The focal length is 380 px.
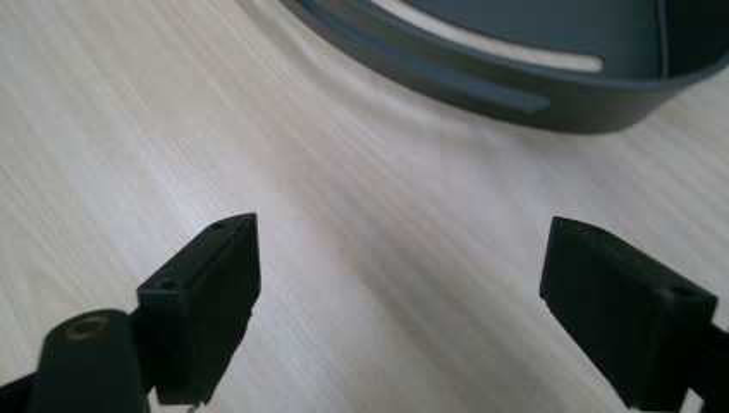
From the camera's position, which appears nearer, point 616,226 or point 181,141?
point 616,226

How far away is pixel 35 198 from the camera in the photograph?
0.561ft

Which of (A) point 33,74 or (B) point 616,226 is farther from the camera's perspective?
(A) point 33,74

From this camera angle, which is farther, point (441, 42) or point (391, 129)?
point (391, 129)

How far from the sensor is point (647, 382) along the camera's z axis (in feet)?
0.214

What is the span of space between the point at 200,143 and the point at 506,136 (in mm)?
132

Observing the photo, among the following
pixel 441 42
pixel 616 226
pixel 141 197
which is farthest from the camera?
pixel 141 197

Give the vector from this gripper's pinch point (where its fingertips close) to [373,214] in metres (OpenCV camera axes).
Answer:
(-0.005, -0.003, 0.042)

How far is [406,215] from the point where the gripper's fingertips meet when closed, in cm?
4.2

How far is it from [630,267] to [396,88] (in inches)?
4.59

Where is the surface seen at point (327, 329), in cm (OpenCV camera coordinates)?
(-1.5, 5.0, 15.0)

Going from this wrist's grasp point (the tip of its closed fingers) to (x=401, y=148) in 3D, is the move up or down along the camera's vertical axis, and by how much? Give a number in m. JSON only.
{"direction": "up", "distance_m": 0.031}

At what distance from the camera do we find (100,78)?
17.7 cm

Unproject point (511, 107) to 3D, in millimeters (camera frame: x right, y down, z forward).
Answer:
(57, -38, 143)

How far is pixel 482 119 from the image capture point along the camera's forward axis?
15.5 centimetres

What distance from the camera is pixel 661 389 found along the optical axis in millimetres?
65

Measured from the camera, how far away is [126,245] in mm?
164

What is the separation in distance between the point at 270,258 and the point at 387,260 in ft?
0.160

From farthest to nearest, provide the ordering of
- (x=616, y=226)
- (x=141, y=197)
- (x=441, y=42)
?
(x=141, y=197)
(x=616, y=226)
(x=441, y=42)

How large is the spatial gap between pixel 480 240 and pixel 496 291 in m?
0.021

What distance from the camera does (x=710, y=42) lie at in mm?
127

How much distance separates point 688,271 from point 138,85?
9.61 inches

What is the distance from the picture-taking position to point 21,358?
6.34 inches

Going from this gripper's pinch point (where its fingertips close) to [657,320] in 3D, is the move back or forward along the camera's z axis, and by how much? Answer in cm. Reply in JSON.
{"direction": "back", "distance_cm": 5.0}

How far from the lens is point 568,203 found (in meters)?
0.147

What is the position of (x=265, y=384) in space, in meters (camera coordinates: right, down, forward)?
(-0.039, 0.072, 0.150)

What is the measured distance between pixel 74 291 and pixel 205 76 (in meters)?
0.112
